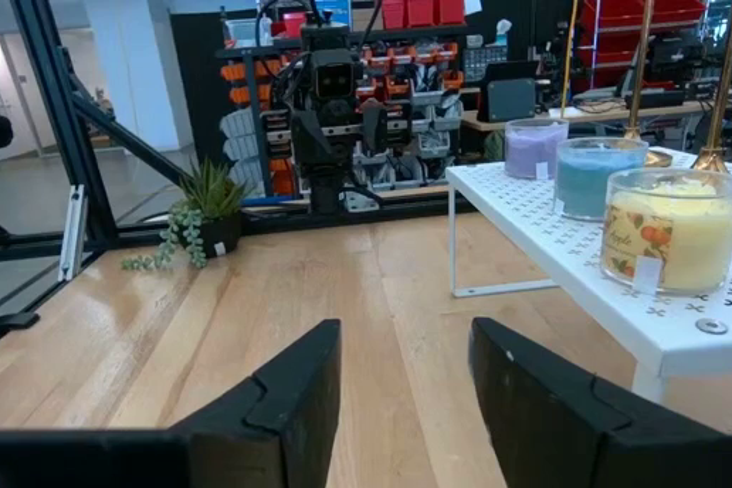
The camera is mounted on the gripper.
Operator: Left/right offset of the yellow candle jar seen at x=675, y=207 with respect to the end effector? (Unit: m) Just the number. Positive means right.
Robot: 0.115
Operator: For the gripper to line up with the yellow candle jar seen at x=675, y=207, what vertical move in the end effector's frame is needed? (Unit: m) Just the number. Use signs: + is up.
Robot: 0.011
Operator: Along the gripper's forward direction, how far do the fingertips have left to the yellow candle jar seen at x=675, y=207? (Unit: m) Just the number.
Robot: 0.081
